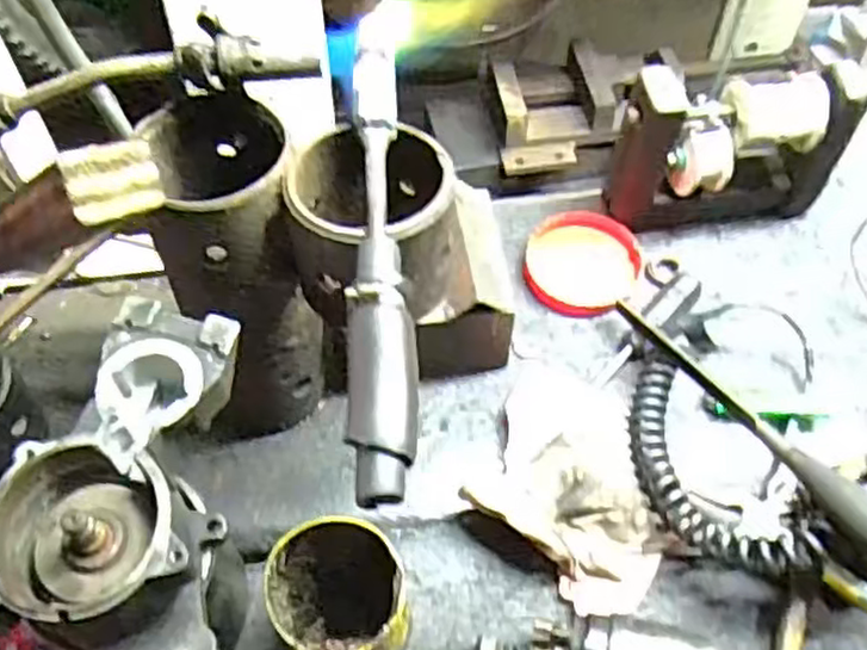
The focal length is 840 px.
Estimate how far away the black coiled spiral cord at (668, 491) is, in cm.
55.0
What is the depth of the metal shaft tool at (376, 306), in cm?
39.5
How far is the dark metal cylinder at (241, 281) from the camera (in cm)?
53.6
